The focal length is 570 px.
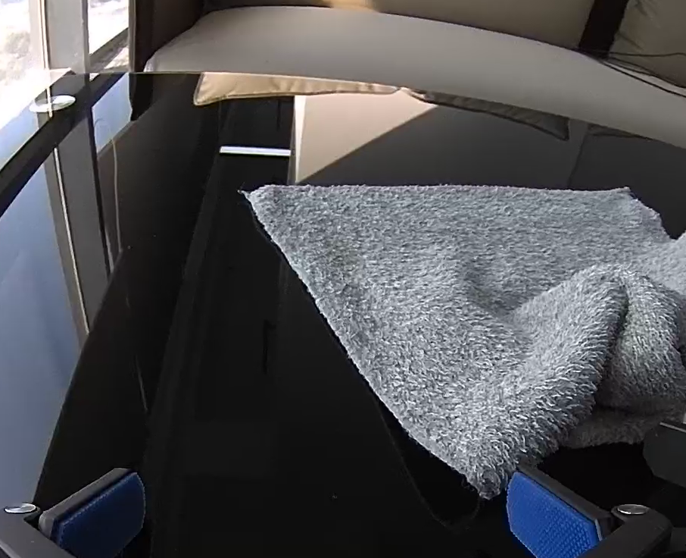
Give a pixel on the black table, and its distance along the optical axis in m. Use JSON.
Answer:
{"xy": [174, 384], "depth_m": 0.195}

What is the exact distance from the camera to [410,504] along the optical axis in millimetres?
166

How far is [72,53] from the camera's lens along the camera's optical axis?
1808mm

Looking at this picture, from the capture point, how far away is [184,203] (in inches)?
11.68

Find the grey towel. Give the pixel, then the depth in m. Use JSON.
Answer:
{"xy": [475, 308], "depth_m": 0.243}

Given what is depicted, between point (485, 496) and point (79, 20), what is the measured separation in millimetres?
2127

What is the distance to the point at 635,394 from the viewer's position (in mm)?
175

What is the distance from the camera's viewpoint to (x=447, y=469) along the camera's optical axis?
0.178m

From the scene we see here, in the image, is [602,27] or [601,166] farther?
[602,27]

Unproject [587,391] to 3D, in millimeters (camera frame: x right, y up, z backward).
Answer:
(81, -35, -170)

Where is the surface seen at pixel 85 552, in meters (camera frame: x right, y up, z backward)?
(-0.052, -0.054, -0.095)

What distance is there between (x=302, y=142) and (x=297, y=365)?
8.08 inches

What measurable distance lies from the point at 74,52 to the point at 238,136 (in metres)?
1.860

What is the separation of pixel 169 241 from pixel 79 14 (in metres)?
1.949

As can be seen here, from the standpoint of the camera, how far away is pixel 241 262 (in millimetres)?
258

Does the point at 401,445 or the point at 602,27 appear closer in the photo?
the point at 401,445

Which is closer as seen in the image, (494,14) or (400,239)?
(400,239)

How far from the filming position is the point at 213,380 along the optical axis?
0.652 ft

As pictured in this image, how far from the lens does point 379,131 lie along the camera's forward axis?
1.327ft
